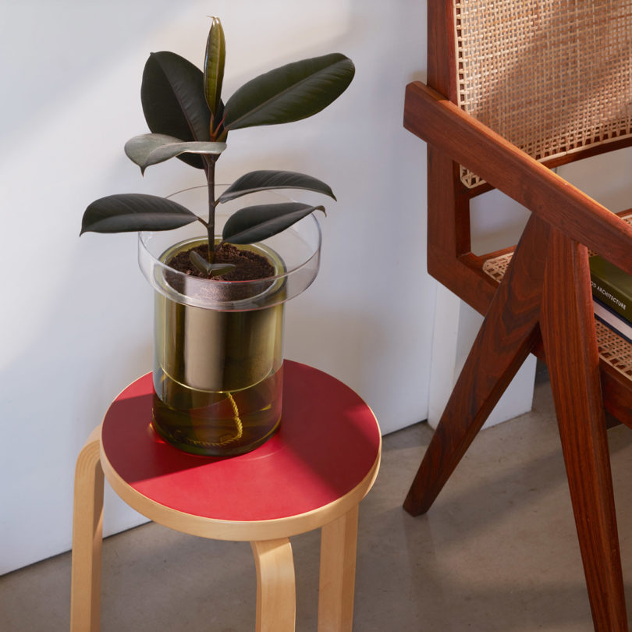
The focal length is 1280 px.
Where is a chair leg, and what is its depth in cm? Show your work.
Location: (584, 426)
Opposite edges: (556, 232), (609, 629)
Size in pixels = √((609 - 556)² + (629 - 232)²) = 401 px
Real size ≈ 51.8 cm
Distance = focal length × real size / size in pixels = 1280 × 51.8 / 401 = 165.3 cm
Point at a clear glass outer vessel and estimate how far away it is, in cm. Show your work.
Location: (222, 332)
Opposite edges: (204, 454), (241, 199)
Size in pixels = √((241 - 204)² + (454 - 199)²) = 258 px
Real size ≈ 30.5 cm
Distance = focal length × real size / size in pixels = 1280 × 30.5 / 258 = 151.3 cm
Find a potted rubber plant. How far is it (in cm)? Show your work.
Location: (221, 243)
Opposite edges: (212, 452), (218, 21)
Size in pixels = √((218 - 212)² + (452 - 21)²) = 431 px
Real size ≈ 49.7 cm
Distance = focal length × real size / size in pixels = 1280 × 49.7 / 431 = 147.6 cm
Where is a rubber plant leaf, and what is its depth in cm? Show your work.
Location: (289, 92)
Opposite edges: (224, 120), (353, 67)
Size in pixels = √((353 - 224)² + (120 - 67)²) = 139 px
Real size ≈ 15.9 cm
Distance = focal length × real size / size in pixels = 1280 × 15.9 / 139 = 146.4 cm
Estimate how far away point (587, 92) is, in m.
1.858
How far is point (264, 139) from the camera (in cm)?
177.3
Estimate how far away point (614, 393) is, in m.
1.639
